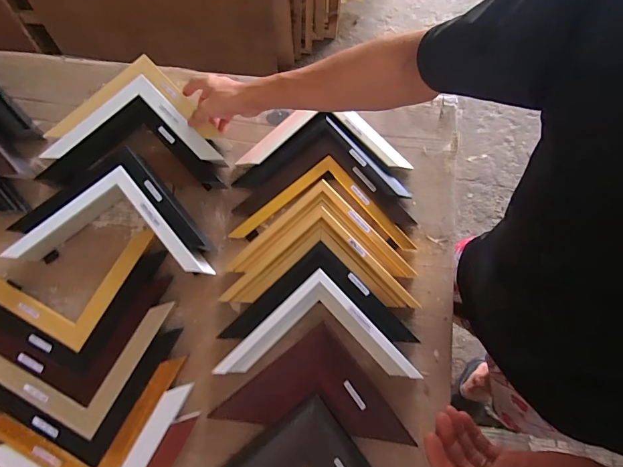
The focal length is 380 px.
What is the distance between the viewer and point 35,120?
650 millimetres

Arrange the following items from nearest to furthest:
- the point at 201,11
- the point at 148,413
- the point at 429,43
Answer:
the point at 429,43
the point at 148,413
the point at 201,11

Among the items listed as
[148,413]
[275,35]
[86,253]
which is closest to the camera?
[148,413]

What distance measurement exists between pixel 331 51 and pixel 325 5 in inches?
7.18

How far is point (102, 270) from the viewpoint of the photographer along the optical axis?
0.589 metres

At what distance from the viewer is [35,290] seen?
58.4cm

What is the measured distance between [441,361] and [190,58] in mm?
1329

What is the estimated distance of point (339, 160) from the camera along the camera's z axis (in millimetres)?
600

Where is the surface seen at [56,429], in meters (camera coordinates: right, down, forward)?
(-0.343, 0.262, 0.537)

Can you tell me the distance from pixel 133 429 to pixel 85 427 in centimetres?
6.4

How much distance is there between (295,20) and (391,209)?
1.153 meters

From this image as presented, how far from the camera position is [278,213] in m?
0.597

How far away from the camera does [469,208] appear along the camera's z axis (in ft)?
4.667

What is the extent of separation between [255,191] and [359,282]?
0.215 metres

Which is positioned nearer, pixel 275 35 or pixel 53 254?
pixel 53 254

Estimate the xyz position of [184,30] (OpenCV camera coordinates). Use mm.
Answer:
(-438, -706, 1289)

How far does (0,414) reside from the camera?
0.545 metres

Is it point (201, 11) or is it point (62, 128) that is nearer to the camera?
point (62, 128)

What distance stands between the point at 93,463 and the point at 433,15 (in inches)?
74.27

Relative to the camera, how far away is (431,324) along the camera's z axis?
566 mm

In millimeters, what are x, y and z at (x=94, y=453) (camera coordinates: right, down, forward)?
(-287, 290, 528)

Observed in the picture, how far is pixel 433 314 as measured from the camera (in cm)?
56.8

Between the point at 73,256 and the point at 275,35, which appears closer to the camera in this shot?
the point at 73,256
